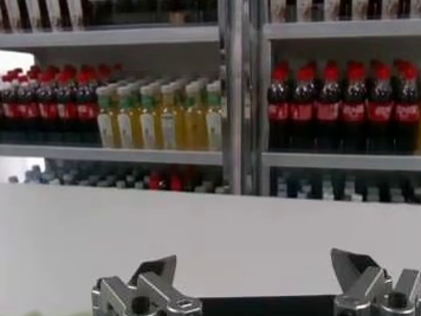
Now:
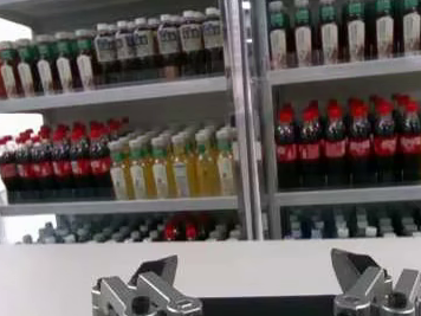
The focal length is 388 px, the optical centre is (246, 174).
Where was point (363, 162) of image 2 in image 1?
[355, 128]
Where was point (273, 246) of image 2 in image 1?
[244, 202]
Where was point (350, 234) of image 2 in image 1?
[335, 200]
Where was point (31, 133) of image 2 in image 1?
[19, 72]
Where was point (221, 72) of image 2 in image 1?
[216, 22]
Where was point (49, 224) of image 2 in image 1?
[36, 167]
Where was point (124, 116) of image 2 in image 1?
[117, 62]
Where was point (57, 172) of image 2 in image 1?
[43, 114]
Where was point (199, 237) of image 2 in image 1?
[185, 190]
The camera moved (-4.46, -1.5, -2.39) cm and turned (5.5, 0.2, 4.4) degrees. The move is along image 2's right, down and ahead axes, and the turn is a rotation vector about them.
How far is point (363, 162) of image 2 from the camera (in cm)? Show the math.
In image 1: (355, 128)
Lens distortion: small
With the camera's turn undone = (355, 128) rotated by (-5.5, -0.2, -4.4) degrees = (350, 157)
Shift in x = 350 - 363 = -13 px
Pixels from centre = 350 - 246 = 104 px
Depth = (focal length * move right - pixels from centre * move ahead) / shift = (388 * (-4.46) - 104 * (-2.39)) / (-13) = (-1730.48 - (-248.56)) / (-13) = -1481.92 / (-13) = 114.0 cm
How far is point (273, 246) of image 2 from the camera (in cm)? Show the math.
In image 1: (244, 202)
Lens distortion: small
With the camera's turn undone = (244, 202) rotated by (-5.5, -0.2, -4.4) degrees = (246, 240)
Shift in x = 246 - 273 = -27 px
Pixels from centre = 246 - 246 = 0 px
Depth = (focal length * move right - pixels from centre * move ahead) / shift = (388 * (-4.46) - 0 * (-2.39)) / (-27) = (-1730.48 - 0) / (-27) = -1730.48 / (-27) = 64.1 cm
